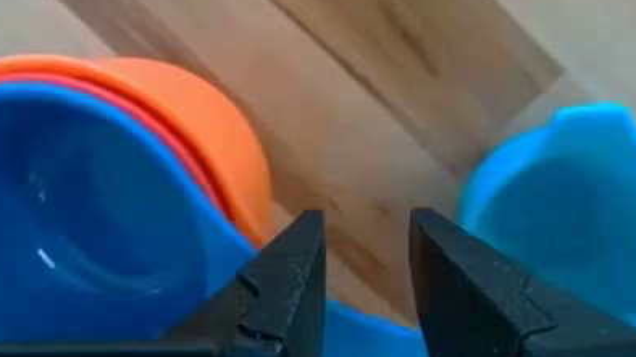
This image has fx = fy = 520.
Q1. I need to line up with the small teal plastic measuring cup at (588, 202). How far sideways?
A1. Right by 5.4 cm

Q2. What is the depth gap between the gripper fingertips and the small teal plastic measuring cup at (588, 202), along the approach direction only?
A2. 1.9 cm

